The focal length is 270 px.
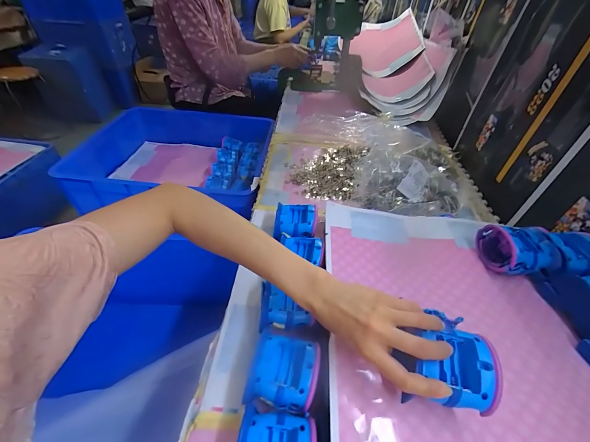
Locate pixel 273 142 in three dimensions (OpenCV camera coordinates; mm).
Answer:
(-70, -256, 877)

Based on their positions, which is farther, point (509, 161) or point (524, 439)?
point (509, 161)

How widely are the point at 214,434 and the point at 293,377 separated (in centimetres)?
12.2

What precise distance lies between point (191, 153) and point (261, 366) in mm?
1042

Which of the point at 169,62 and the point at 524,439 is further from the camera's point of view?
the point at 169,62

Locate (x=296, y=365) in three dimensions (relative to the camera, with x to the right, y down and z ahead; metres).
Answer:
(0.002, 0.184, 0.340)

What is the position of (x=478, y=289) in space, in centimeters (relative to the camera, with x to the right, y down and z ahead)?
(28.5, 10.7, 41.7)

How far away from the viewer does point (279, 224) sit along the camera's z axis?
1.745 feet

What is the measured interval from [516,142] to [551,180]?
0.141 meters

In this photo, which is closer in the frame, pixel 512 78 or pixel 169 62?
pixel 512 78

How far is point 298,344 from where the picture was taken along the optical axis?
0.358 m

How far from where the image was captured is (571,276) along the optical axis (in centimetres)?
39.3

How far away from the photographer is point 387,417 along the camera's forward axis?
0.965 ft

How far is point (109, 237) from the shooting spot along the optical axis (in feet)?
0.870

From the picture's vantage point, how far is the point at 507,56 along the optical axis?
0.714 meters

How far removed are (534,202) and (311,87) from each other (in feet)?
3.100

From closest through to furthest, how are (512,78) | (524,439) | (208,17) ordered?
(524,439), (512,78), (208,17)

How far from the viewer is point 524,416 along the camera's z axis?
0.980ft

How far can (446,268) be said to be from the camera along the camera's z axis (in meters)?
0.446

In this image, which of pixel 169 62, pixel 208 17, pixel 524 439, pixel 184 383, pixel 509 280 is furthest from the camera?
pixel 169 62

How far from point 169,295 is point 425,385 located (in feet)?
2.845

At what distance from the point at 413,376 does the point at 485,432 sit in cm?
12.0

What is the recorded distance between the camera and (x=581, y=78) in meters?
0.495
